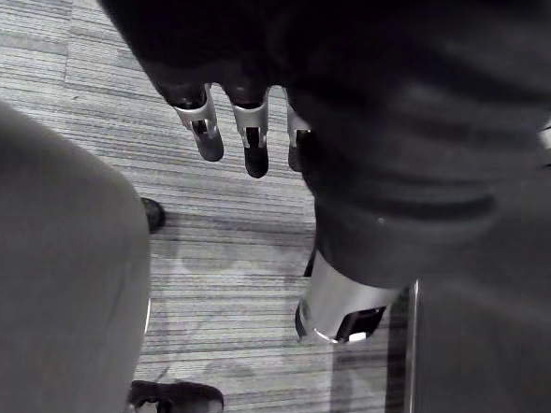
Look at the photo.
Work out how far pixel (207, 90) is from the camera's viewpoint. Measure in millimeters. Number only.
126
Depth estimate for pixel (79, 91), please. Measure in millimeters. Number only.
544
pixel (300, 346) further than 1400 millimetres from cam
no
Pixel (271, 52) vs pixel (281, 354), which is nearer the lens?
pixel (271, 52)
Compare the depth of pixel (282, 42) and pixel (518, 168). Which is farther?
pixel (282, 42)
